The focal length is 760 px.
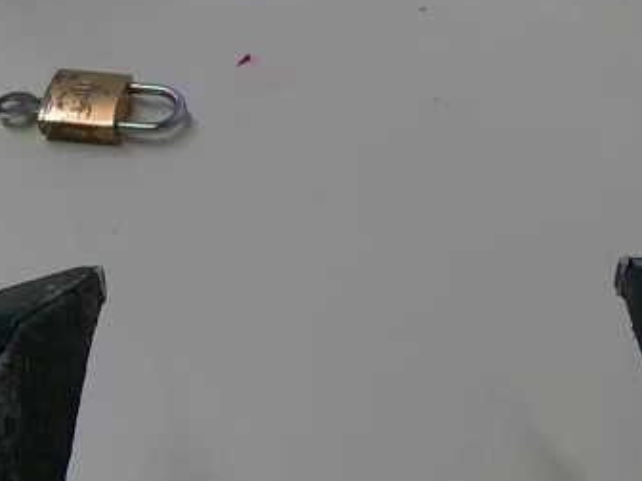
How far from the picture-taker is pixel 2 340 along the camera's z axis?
2.77 inches

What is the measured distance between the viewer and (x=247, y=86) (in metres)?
0.234

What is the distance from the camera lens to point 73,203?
203 millimetres

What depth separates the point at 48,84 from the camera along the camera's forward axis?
21.9 centimetres

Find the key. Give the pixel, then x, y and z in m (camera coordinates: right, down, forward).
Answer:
[20, 105], at (-0.090, -0.040, 0.218)

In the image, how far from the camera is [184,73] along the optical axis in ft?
0.771

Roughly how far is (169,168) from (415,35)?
10.2cm

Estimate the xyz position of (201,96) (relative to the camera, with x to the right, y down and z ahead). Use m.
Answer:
(-0.037, -0.045, 0.230)

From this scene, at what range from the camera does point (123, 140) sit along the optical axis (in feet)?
0.711

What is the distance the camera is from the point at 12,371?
0.230ft

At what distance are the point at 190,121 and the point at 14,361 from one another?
0.529 ft

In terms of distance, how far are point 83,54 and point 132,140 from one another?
0.041 m

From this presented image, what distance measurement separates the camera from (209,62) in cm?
23.9

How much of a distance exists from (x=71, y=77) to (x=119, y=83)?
15 mm

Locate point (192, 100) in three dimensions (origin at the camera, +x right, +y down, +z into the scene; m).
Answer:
(-0.040, -0.044, 0.229)
